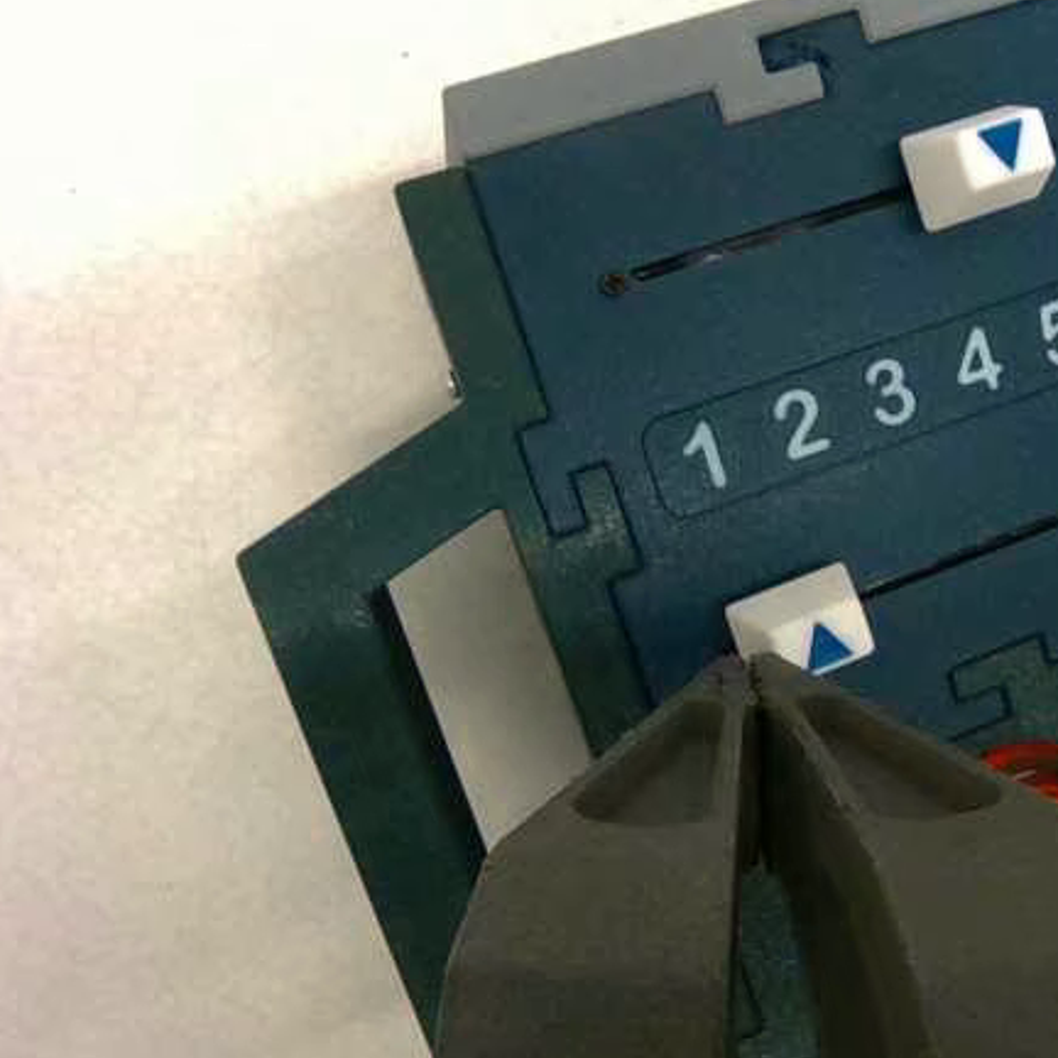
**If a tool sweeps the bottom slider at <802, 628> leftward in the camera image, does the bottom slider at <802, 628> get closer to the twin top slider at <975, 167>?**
No.

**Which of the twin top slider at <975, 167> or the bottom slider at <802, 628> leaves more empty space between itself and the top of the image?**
The bottom slider.

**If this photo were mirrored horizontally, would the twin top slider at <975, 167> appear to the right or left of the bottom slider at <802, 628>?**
Left.

